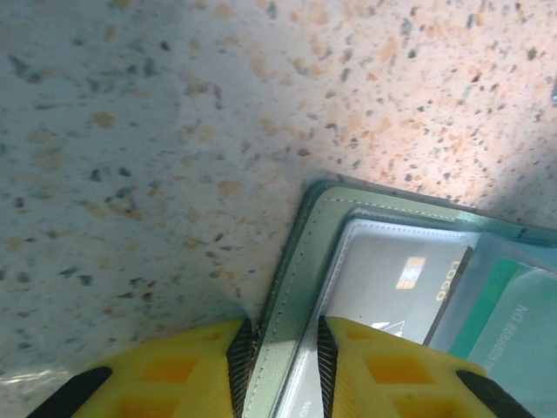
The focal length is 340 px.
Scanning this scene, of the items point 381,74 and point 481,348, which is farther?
point 481,348

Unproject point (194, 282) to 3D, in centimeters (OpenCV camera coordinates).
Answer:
(-1.9, 1.7, 7.7)

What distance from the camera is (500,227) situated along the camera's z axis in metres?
0.126

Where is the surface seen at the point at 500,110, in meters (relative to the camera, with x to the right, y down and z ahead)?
(0.068, -0.030, 0.102)

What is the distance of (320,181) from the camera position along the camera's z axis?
0.268ft

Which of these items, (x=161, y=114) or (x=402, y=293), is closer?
(x=161, y=114)

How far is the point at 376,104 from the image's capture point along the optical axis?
8.0cm

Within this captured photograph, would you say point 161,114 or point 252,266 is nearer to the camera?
point 161,114

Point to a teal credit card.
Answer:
(513,322)

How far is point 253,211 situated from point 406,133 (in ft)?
0.149

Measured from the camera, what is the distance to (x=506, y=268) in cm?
11.8

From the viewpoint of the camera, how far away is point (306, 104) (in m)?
0.072

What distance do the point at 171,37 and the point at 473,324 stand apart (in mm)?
133

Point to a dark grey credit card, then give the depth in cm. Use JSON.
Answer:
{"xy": [392, 283], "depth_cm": 10.1}

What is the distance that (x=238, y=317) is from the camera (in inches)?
3.47

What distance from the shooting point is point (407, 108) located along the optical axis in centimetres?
8.5

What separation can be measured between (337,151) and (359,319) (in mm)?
52

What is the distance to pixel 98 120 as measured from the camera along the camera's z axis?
5.5cm

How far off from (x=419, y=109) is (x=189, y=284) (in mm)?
71
